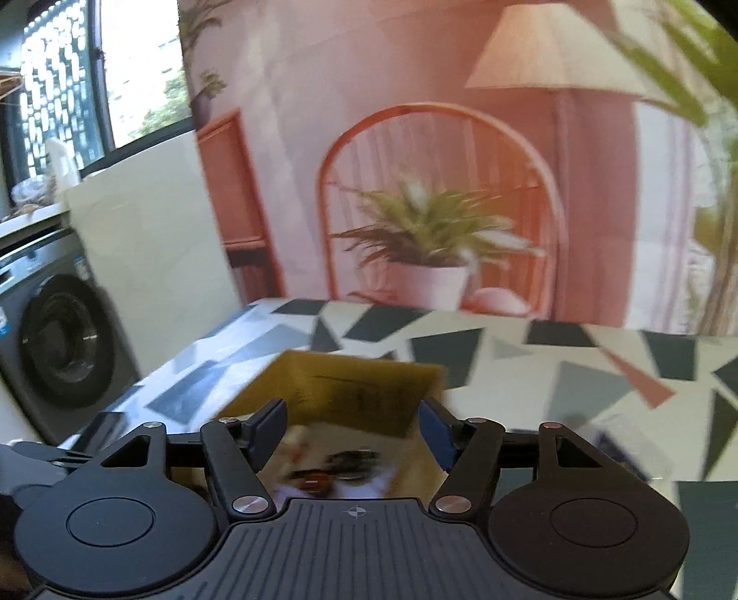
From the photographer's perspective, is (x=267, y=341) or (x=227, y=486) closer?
(x=227, y=486)

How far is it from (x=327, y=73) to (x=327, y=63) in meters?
0.018

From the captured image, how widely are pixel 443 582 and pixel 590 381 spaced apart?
0.402m

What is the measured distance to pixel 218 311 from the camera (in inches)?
51.79

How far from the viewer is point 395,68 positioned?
0.395 m

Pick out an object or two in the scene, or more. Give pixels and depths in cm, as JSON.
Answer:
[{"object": "washing machine", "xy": [60, 342], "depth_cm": 96.3}, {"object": "box", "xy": [360, 388], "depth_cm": 30.0}]

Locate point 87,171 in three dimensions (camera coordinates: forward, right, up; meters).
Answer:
(1.087, -1.173, 0.671)

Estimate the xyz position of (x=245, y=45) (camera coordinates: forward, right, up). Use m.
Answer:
(0.485, -0.206, 0.539)

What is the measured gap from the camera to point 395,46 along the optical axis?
14.77 inches

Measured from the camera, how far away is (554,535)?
0.043 meters

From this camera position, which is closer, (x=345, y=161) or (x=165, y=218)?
(x=345, y=161)

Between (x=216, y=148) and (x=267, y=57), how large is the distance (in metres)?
0.250

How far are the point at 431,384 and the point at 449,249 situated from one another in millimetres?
312

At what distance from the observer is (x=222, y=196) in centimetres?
72.1

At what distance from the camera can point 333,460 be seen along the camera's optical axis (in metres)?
0.290

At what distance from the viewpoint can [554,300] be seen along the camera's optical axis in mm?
455

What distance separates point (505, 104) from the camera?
1.146ft

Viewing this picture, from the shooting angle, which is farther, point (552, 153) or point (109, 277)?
point (109, 277)
